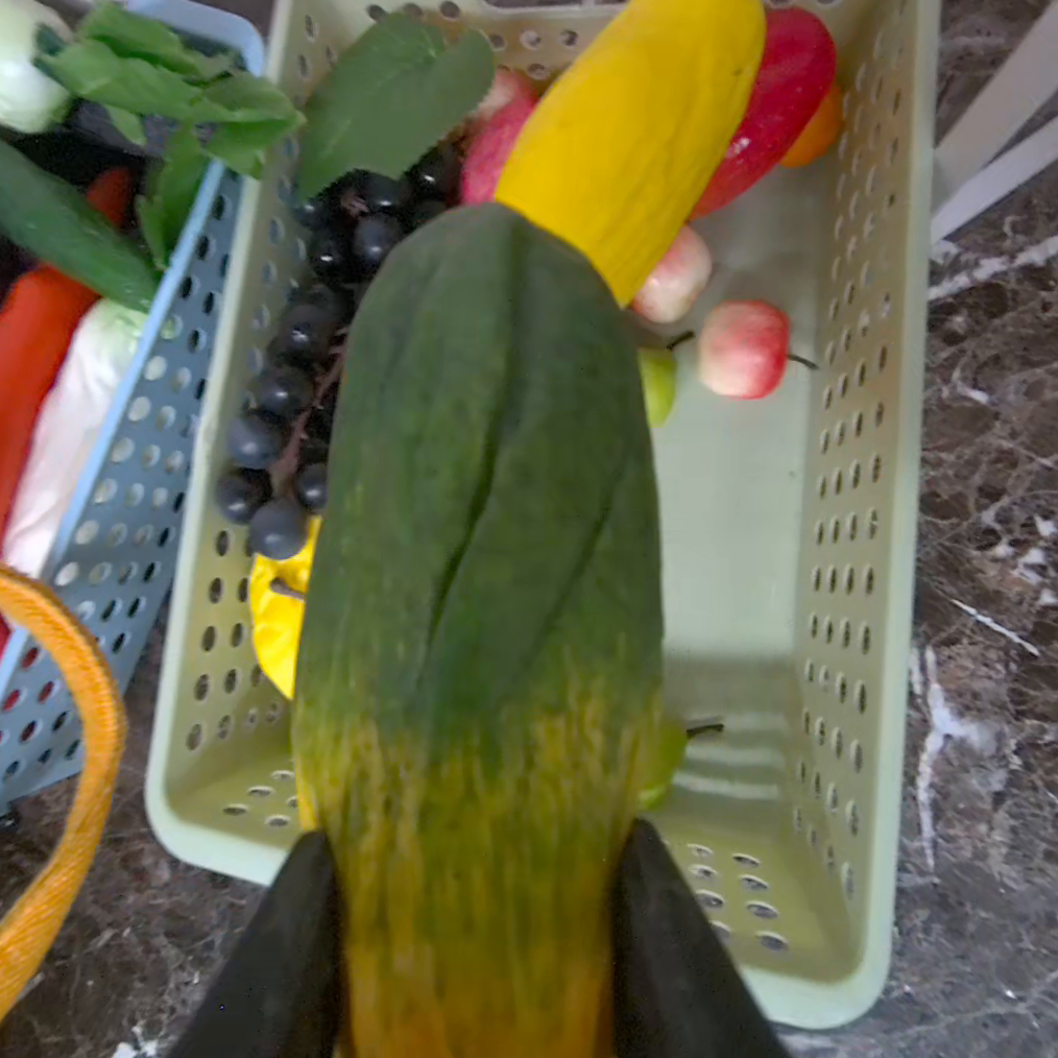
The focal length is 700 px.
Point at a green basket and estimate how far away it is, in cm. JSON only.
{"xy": [788, 476], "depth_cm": 26.3}
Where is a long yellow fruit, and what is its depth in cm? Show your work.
Pixel: (628, 133)
Endpoints: (577, 58), (722, 155)
Size in pixels = √((722 - 577)² + (155 - 58)²) = 174 px
Real size ≈ 4.7 cm
Depth = focal length × real size / size in pixels = 700 × 4.7 / 174 = 18.9 cm
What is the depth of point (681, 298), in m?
0.256
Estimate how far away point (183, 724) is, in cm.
22.2
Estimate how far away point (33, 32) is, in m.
0.246
